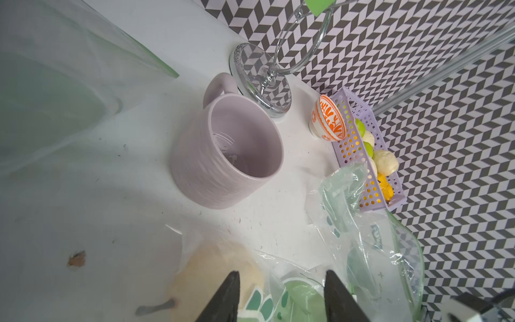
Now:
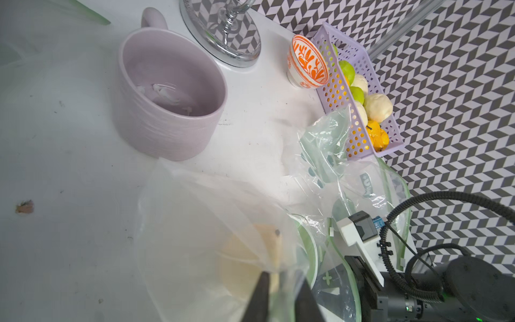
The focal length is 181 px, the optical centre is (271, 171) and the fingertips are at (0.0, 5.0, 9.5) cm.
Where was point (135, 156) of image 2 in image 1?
[184, 202]
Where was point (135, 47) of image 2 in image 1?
[215, 108]
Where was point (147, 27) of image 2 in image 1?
[229, 93]
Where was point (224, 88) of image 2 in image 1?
[280, 149]
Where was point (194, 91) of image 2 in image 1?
[244, 144]
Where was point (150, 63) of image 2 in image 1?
[218, 119]
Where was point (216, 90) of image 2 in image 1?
[271, 148]
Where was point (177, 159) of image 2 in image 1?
[221, 207]
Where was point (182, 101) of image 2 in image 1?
[229, 150]
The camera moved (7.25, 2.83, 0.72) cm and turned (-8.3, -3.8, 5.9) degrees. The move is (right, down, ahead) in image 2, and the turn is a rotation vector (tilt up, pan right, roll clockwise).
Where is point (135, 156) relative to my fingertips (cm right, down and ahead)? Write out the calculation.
Same point in image 1: (184, 202)
Lens distortion: small
With the camera's turn undone = (184, 202) rotated by (8.3, 3.8, -5.9) degrees = (202, 183)
Parallax in x = 202 − 135 = 67 px
Pixels from centre = 202 − 271 = -69 px
Depth = (focal length × move right − pixels from centre × move ahead) / parallax = (181 × 7.25 − (-69) × 0.72) / 67 = (1312.25 − (-49.68)) / 67 = 1361.93 / 67 = 20.3 cm
Right of the camera = (x − centre x) × depth / focal length = (135 − 271) × 20.3 / 181 = -15.3 cm
Down from the camera = (y − centre y) × depth / focal length = (156 − 171) × 20.3 / 181 = -1.7 cm
From the fingertips = (right, down, depth) − fingertips = (-15.3, -1.7, 20.3) − (0.0, 5.0, 9.5) = (-15.3, -6.7, 10.8) cm
Between the fingers? no
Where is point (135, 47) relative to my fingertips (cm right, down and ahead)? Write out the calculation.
Same point in image 1: (215, 108)
Lens distortion: small
With the camera's turn undone = (215, 108) rotated by (8.3, 3.8, -5.9) degrees = (217, 84)
Parallax in x = 217 − 135 = 82 px
Pixels from centre = 217 − 271 = -54 px
Depth = (focal length × move right − pixels from centre × move ahead) / parallax = (181 × 7.25 − (-54) × 0.72) / 82 = (1312.25 − (-38.88)) / 82 = 1351.13 / 82 = 16.5 cm
Right of the camera ≈ -12.5 cm
Down from the camera ≈ -10.7 cm
From the fingertips = (right, down, depth) − fingertips = (-12.5, -10.7, 16.5) − (0.0, 5.0, 9.5) = (-12.5, -15.7, 7.0) cm
Between the fingers? no
